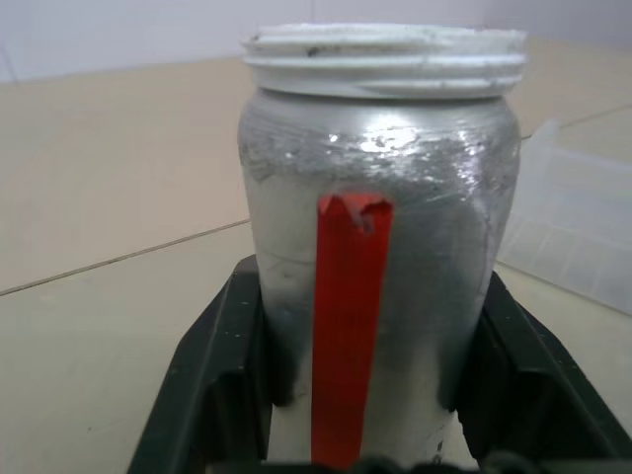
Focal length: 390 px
Please report the distance between the lens and the spot at pixel (327, 391). Answer in a sentence. Answer: That's 2.5 inches.
Estimate the true distance between the spot at pixel (327, 391) and the spot at pixel (312, 227). Tell me briefly. Answer: About 1.1 inches, straight-line.
Can you estimate how far the spot at pixel (291, 66) is from the spot at pixel (254, 143)? Answer in a sentence. Answer: That's roughly 0.5 inches.
How far does the spot at pixel (401, 367) lie from the point of view of this shot? Tell me briefly. Answer: 2.4 inches.
What's the distance to the spot at pixel (312, 227) from the camera position? Tell me briefly. Answer: Roughly 2.3 inches.
